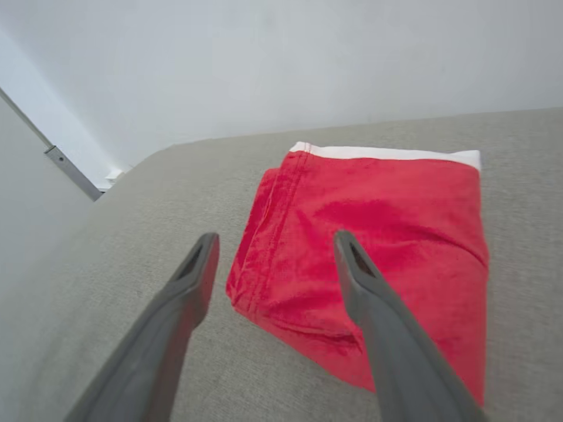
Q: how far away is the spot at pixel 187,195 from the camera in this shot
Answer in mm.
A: 413 millimetres
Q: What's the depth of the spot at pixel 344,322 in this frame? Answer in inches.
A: 5.9 inches
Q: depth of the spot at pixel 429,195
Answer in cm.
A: 18.2 centimetres
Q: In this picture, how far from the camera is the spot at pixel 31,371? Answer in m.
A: 0.293 metres
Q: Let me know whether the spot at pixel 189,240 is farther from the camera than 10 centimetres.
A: Yes
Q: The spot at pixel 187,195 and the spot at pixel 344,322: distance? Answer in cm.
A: 32.3 centimetres
